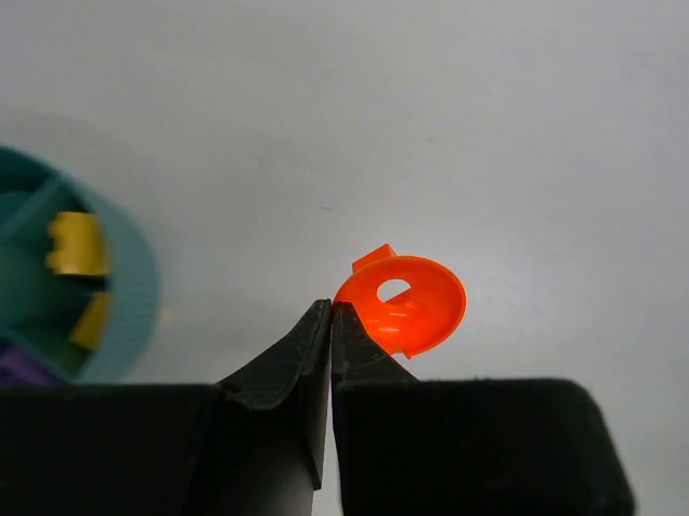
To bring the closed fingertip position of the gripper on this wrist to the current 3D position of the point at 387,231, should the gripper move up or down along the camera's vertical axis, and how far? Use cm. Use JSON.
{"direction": "up", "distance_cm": 4.0}

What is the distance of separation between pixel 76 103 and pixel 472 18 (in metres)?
0.313

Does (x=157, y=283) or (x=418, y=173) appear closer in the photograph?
(x=157, y=283)

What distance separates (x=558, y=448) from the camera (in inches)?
1.22

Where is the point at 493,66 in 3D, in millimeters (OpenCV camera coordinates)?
(119, -161, 339)

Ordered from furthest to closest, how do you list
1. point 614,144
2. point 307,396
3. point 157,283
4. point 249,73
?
point 614,144 > point 249,73 > point 157,283 > point 307,396

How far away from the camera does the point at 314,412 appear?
0.095 metres

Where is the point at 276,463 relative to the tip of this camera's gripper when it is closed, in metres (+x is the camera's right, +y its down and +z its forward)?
(-0.004, 0.012, -0.091)

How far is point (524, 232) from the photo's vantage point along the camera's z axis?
32.5 centimetres

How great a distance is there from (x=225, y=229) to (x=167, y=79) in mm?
123

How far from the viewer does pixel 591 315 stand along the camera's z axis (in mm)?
323

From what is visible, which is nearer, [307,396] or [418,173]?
[307,396]

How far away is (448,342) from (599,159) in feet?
0.641

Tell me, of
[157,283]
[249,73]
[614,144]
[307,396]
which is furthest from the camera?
[614,144]

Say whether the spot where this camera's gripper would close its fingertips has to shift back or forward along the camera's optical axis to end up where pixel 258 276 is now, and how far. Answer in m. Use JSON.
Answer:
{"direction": "forward", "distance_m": 0.152}

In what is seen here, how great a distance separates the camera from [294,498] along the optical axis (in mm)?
76

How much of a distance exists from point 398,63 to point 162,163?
0.197 metres

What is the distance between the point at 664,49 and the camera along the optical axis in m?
0.357

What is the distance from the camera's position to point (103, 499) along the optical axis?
0.096 feet

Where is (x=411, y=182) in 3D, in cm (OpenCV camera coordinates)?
(4.9, -6.2, 32.1)

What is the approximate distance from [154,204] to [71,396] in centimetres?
29.5

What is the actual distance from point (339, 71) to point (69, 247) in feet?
0.738

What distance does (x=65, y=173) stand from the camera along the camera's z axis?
296 millimetres

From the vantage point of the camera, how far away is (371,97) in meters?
0.326

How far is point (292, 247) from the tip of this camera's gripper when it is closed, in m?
0.163

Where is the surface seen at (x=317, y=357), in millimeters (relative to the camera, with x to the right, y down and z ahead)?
(-7, 23, 102)
